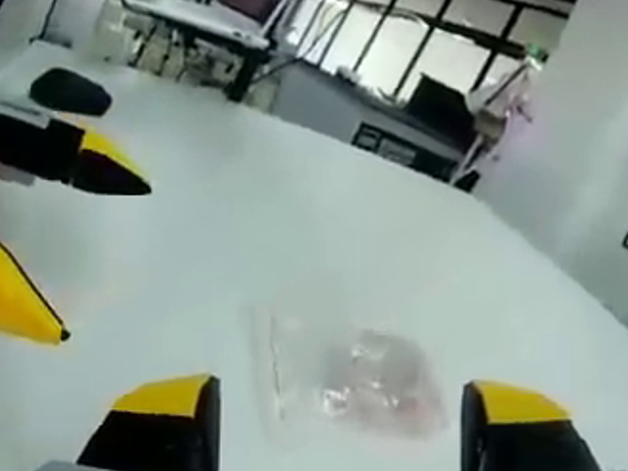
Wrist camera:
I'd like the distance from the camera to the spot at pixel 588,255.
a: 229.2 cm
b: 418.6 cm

a

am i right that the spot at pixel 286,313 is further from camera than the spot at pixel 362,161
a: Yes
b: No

b

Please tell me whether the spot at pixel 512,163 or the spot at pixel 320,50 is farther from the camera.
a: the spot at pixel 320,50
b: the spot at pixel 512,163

a

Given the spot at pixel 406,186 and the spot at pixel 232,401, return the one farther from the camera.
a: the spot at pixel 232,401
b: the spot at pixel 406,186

b

